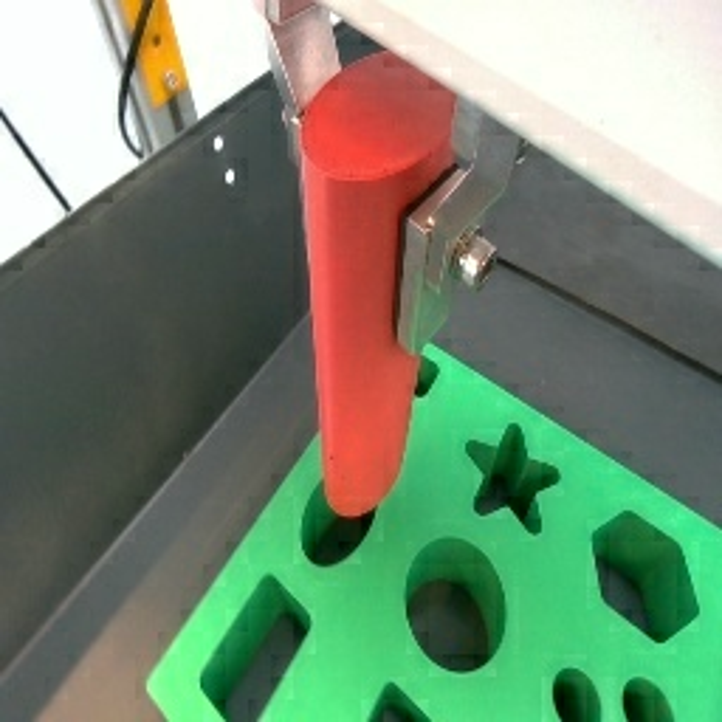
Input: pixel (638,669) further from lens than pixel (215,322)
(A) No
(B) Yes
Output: A
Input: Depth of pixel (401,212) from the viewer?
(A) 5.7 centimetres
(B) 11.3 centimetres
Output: B
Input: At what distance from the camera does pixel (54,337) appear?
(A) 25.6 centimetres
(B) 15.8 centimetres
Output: A
